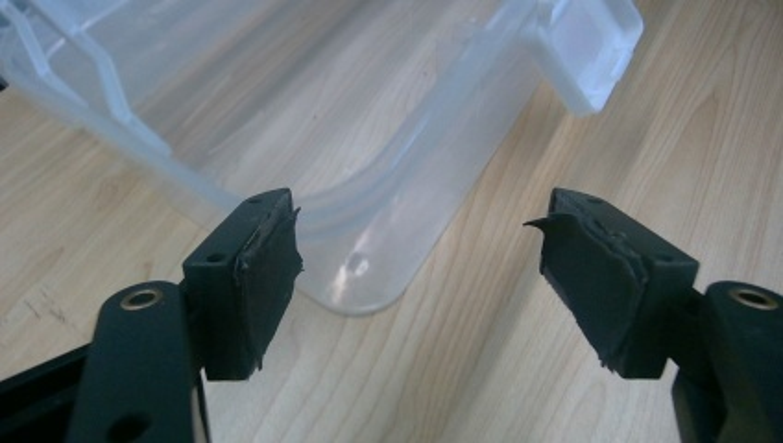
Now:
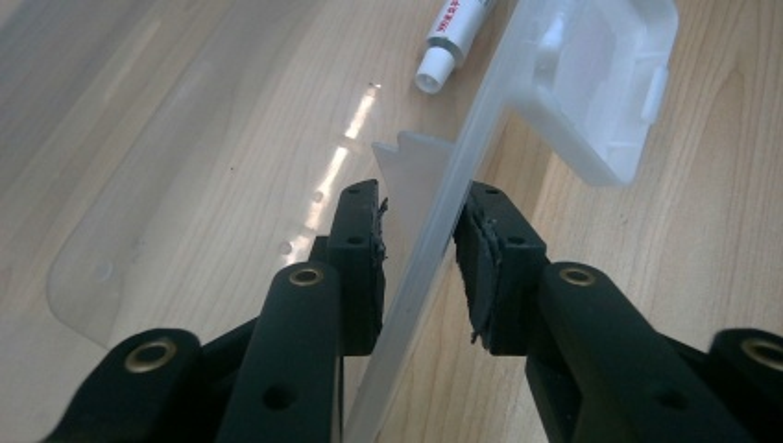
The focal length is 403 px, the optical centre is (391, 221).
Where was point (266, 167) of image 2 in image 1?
[344, 123]
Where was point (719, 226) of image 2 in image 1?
[684, 191]
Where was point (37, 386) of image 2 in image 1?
[151, 246]
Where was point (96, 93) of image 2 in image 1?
[227, 68]
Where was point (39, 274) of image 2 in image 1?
[165, 175]
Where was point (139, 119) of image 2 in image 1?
[255, 86]
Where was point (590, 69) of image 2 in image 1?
[578, 40]
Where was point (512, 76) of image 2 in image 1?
[523, 19]
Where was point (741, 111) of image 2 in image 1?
[709, 119]
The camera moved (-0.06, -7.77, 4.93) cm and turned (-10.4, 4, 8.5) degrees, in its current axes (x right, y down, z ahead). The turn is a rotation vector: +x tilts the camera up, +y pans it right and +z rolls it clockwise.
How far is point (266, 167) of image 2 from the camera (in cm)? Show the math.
In image 1: (344, 123)
Lens distortion: small
Corrected for the turn = (344, 123) rotated by (10.4, -4, -8.5) degrees = (291, 51)
Shift in y = 51 − 167 = -116 px
Pixels from centre = 51 − 221 = -170 px
Depth = (focal length × move down − pixels from centre × move ahead) / shift = (403 × (-7.77) − (-170) × 4.93) / (-116) = (-3131.31 − (-838.1)) / (-116) = -2293.21 / (-116) = 19.8 cm
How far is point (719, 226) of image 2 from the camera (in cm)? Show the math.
In image 1: (684, 191)
Lens distortion: small
Corrected for the turn = (684, 191) rotated by (10.4, -4, -8.5) degrees = (641, 78)
Shift in y = 78 − 226 = -148 px
Pixels from centre = 78 − 221 = -143 px
Depth = (focal length × move down − pixels from centre × move ahead) / shift = (403 × (-7.77) − (-143) × 4.93) / (-148) = (-3131.31 − (-704.99)) / (-148) = -2426.32 / (-148) = 16.4 cm
